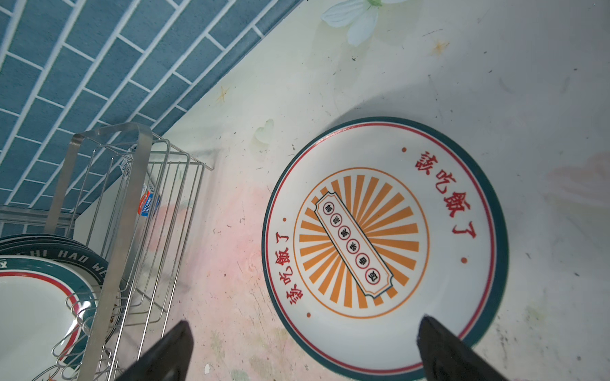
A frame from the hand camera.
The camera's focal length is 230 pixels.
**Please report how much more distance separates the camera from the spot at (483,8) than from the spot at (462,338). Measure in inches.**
around 3.0in

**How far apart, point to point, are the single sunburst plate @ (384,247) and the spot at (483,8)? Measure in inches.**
around 8.3in

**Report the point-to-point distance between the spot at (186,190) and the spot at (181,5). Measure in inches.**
around 9.9in

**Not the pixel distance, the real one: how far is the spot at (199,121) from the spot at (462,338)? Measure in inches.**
around 17.4in

